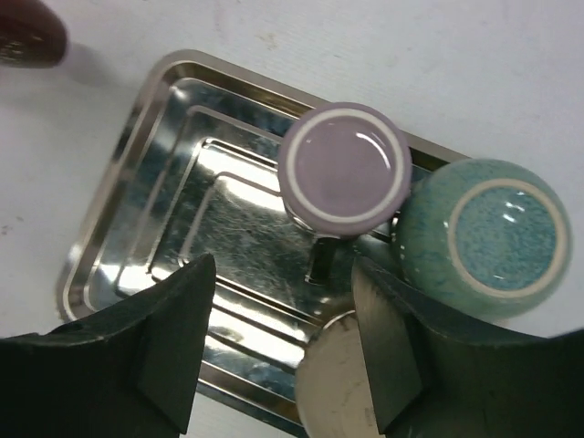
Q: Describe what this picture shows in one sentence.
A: Seen from above, a shiny rectangular tray on a pale surface holds purple, teal and cream cups, with two dark gripper fingers in the foreground and a dark brown object at the top left.
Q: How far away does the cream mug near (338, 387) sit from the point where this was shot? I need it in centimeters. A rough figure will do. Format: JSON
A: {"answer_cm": 21}
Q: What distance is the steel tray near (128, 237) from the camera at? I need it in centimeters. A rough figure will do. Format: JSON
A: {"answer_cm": 31}
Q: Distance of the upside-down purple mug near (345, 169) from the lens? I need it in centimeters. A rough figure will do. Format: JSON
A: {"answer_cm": 22}
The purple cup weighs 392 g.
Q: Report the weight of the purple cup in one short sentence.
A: The purple cup weighs 392 g.
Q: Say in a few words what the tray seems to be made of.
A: Shiny metal, likely steel.
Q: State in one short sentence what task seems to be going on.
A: The gripper seems to be arranging cups on a tray.
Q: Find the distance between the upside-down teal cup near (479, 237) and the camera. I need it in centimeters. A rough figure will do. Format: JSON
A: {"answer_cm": 21}
